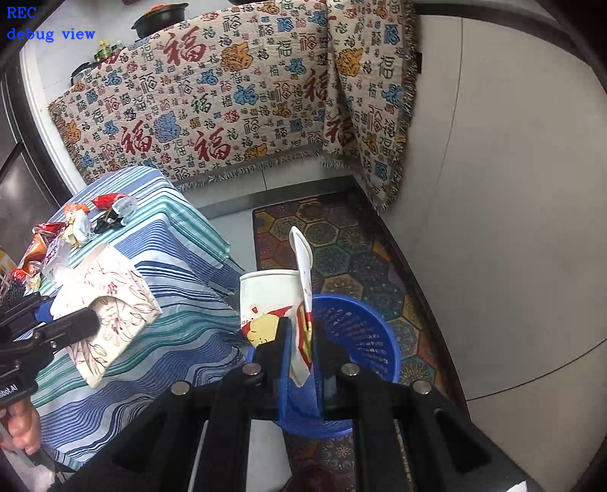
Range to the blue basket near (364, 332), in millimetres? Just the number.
433
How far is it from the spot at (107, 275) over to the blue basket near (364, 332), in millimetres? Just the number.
430
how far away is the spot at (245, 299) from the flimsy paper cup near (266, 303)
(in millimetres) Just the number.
17
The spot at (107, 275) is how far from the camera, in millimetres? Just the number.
106
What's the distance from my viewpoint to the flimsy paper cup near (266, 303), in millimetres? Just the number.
156
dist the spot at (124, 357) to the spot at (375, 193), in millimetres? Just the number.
659
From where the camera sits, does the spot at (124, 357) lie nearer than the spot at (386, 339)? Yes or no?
Yes.
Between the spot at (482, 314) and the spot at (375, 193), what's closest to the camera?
spot at (482, 314)
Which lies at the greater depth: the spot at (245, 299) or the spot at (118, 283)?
spot at (245, 299)
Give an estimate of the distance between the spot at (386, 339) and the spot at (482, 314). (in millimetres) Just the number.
196
